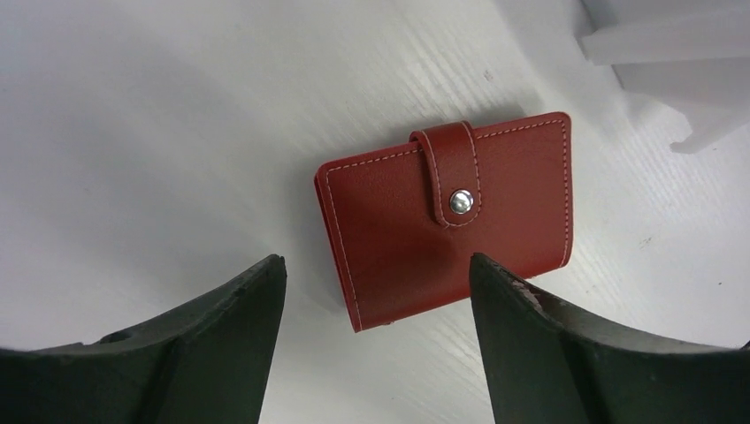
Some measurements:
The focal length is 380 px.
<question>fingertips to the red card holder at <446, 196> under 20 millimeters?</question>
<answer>No</answer>
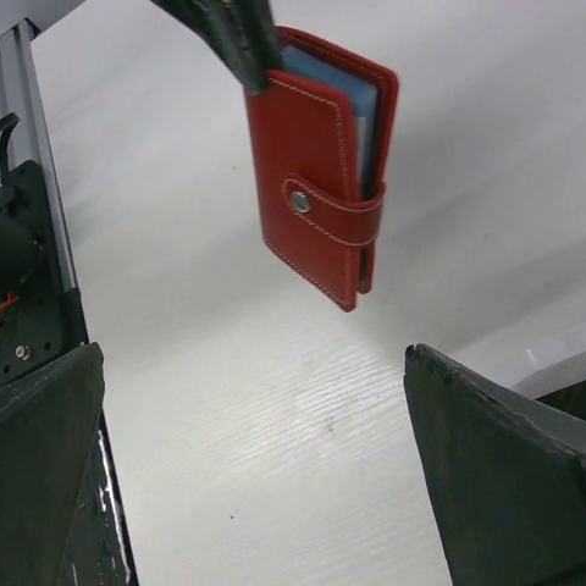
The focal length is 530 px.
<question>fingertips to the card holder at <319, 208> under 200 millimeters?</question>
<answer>Yes</answer>
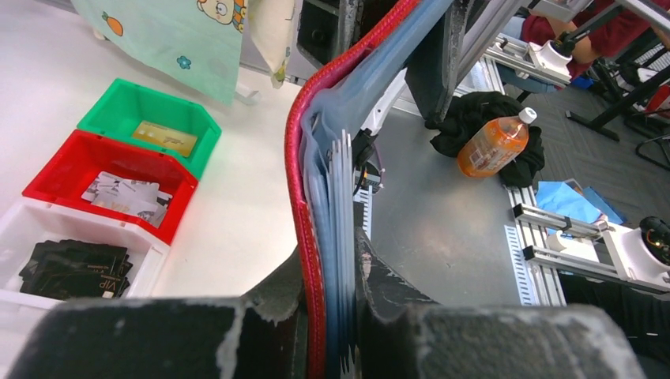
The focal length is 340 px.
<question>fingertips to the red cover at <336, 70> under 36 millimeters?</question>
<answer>No</answer>
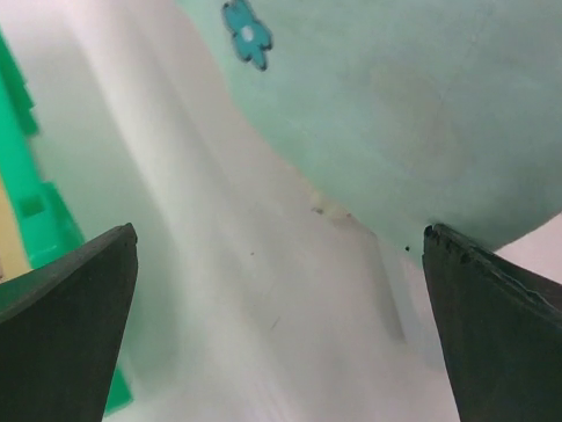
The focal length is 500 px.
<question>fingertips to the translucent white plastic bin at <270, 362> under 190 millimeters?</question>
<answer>Yes</answer>
